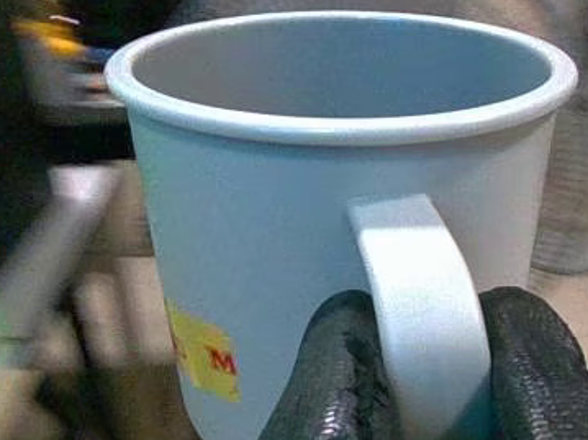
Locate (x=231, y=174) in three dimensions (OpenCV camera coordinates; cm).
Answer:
(-0.9, -0.7, 9.8)

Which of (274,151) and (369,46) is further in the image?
(369,46)

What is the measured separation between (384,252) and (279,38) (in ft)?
0.301

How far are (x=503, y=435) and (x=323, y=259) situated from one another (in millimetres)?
43

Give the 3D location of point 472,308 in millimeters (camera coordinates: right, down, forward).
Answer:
(20, 10, 71)

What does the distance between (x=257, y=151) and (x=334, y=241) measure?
0.66 inches

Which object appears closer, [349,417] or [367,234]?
[349,417]

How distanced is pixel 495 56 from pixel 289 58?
0.048m

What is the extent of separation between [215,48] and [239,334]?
67 mm

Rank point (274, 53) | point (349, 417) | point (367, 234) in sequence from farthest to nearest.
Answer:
point (274, 53) > point (367, 234) > point (349, 417)

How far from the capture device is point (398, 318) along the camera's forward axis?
7.0 cm

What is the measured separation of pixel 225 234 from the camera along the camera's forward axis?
10.4 cm

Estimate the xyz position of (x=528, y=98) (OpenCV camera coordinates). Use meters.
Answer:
(0.035, -0.018, 0.097)

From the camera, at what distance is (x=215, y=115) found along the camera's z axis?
9.4 centimetres

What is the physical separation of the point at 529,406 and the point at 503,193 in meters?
0.047

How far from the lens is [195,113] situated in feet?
0.313

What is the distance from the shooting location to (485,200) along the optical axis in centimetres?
9.9

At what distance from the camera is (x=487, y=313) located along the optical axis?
0.253 ft

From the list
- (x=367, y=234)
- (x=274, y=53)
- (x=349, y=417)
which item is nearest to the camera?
(x=349, y=417)

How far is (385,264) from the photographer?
0.250 ft

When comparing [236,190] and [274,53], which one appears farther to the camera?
[274,53]

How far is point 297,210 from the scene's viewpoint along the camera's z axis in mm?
96

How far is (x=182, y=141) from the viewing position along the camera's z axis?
0.332 ft
